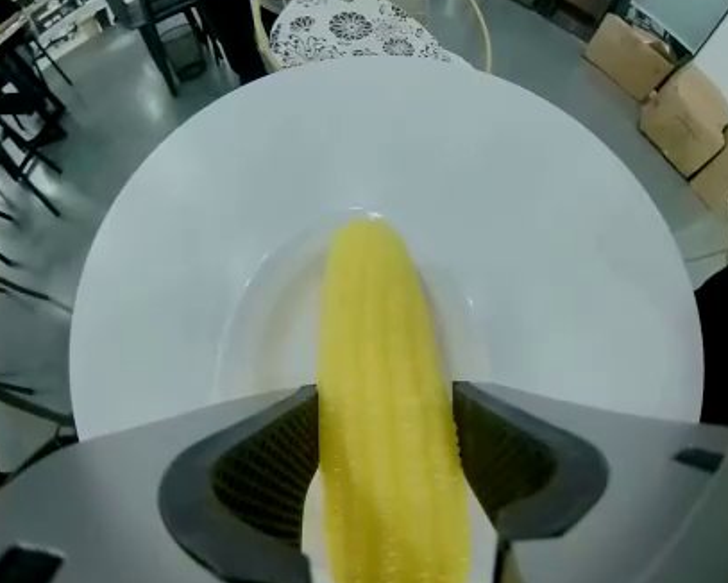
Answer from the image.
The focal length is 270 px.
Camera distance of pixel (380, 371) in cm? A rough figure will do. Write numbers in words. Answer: ten centimetres
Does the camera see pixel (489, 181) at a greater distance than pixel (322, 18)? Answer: no
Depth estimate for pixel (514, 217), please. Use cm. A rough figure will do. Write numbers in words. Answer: eighteen centimetres
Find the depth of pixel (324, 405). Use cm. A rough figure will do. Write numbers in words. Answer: eleven centimetres
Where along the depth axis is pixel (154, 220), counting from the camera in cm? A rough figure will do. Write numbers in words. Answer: seventeen centimetres
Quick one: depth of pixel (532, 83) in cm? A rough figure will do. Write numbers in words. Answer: one hundred forty-five centimetres
